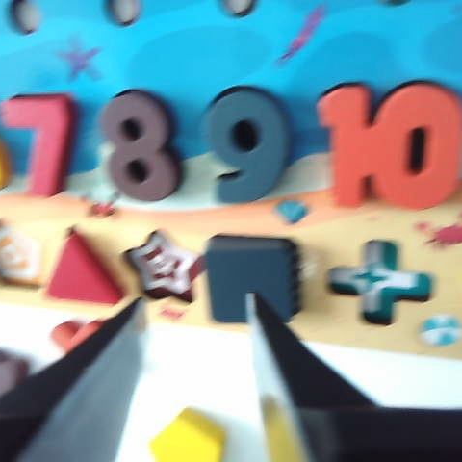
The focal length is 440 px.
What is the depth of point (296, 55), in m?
0.136
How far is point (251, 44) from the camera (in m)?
0.138
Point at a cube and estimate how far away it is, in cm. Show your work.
Position in the image: (251, 277)
Opposite edges: (207, 278), (300, 278)
Size in pixels = 300 - 207 = 93 px
Actual size ≈ 3.5 cm
Distance = focal length * actual size / size in pixels = 440 * 3.5 / 93 = 16.6 cm
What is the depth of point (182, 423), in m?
0.193
